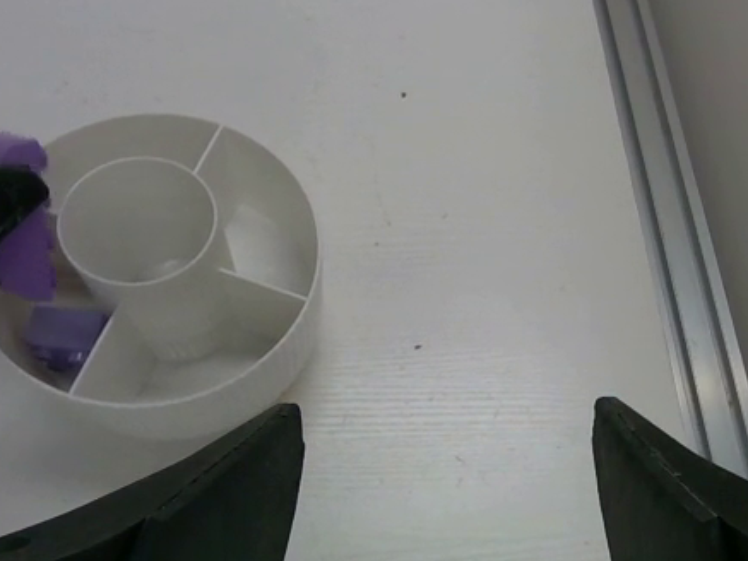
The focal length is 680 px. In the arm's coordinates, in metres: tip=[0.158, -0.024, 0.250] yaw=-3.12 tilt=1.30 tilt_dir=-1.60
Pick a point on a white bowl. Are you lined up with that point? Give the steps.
White bowl: pixel (249, 382)
Going straight down, the gripper lands at: (382, 543)
Error right in the picture ~ -0.066 m
Error up in the picture ~ 0.056 m
Picture right, in the arm's axes = (cos(yaw), sin(yaw)) = (cos(-3.12), sin(-3.12)) = (-1.000, -0.022)
Picture up, in the arm's axes = (-sin(yaw), cos(yaw)) = (0.022, -1.000)
Move = error right * picture right + error up * picture up = -0.066 * (-1.000, -0.022) + 0.056 * (0.022, -1.000) = (0.067, -0.055) m
Target = tip + move = (0.158, -0.024) + (0.067, -0.055) = (0.225, -0.079) m
Distance to move = sqrt(0.067**2 + (-0.055)**2) = 0.087 m
Lined up (within 0.02 m)? 0.087 >= 0.02, so no
